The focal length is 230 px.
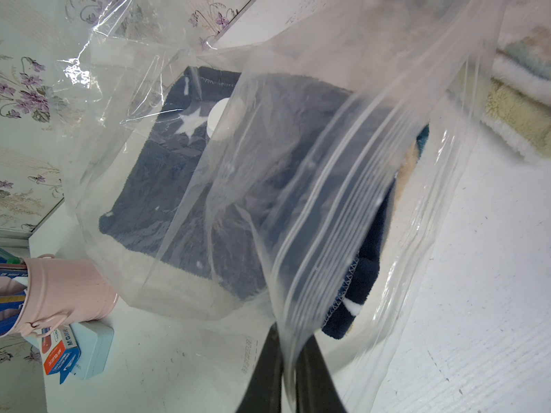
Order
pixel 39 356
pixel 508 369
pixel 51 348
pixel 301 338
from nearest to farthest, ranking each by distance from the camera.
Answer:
pixel 301 338
pixel 508 369
pixel 51 348
pixel 39 356

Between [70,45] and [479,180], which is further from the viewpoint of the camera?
[70,45]

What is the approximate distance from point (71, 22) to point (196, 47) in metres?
0.181

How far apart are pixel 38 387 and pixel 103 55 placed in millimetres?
577

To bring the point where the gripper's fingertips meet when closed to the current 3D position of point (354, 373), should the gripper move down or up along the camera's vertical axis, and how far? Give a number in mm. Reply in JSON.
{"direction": "down", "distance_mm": 114}

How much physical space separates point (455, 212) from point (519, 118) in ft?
0.339

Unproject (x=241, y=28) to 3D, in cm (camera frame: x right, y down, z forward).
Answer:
(-6.1, -31.1, 43.2)

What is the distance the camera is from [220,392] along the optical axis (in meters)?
0.294

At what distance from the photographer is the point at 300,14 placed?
0.376 meters

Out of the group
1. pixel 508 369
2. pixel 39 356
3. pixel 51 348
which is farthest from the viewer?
pixel 39 356

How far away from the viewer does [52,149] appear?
1.581ft

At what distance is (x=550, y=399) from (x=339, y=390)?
0.174 metres

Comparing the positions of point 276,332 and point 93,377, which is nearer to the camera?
point 276,332

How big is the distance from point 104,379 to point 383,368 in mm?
409

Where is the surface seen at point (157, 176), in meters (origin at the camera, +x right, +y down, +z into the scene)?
(-0.153, -0.038, 0.315)

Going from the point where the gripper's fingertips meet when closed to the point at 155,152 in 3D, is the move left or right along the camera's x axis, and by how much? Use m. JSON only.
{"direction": "left", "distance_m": 0.172}

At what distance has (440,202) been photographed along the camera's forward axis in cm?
23.2

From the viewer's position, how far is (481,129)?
8.95 inches

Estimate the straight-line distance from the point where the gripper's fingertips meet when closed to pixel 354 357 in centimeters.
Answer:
19.1

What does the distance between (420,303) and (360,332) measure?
6.8cm

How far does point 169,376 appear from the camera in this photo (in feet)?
1.082

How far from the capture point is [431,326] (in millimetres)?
216

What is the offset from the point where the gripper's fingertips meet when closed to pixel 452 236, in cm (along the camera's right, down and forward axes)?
(17.3, -2.1, 12.7)

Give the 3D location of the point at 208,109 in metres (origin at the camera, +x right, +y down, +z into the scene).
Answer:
(-0.085, -0.117, 0.306)

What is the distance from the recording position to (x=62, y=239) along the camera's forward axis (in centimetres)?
50.3

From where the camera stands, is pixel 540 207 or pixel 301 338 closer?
pixel 301 338

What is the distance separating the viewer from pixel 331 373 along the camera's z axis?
24.5 centimetres
